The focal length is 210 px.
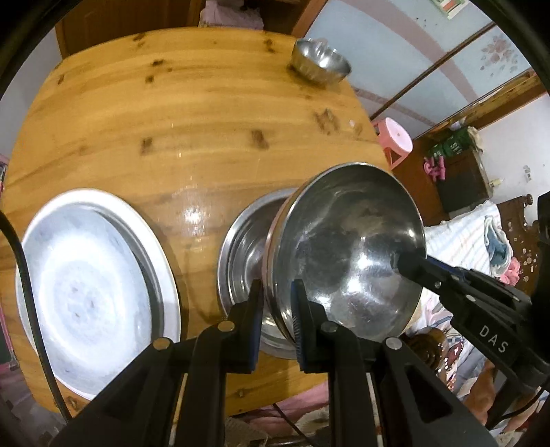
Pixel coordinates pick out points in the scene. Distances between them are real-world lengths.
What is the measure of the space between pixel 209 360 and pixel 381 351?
0.203 ft

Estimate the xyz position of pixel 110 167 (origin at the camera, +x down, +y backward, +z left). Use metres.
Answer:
(-0.074, -0.179, 0.185)

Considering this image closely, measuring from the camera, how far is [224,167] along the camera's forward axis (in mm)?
224

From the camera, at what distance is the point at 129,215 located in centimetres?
16.4

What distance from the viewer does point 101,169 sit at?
0.174 m

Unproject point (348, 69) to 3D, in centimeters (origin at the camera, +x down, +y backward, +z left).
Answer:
(-29.2, -27.8, -13.4)

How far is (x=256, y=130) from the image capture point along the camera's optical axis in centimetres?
24.8

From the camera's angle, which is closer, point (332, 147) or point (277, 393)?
point (277, 393)

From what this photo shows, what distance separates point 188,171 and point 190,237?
0.072m

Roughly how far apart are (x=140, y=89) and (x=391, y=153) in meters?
1.450

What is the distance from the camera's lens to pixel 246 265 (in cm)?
16.4

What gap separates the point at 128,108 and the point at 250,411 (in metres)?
0.418

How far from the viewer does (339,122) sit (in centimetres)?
30.5

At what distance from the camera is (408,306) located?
129mm

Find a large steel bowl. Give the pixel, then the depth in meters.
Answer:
(347,248), 0.151 meters

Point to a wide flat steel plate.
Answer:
(89, 275)

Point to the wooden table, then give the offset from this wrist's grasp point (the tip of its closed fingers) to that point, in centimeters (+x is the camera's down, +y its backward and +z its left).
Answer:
(193, 113), offset (-18.6, -9.3, 10.2)

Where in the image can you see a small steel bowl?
(320,62)

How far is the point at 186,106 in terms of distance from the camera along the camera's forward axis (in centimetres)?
22.3

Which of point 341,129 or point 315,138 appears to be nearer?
point 315,138

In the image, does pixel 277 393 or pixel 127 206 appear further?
pixel 277 393
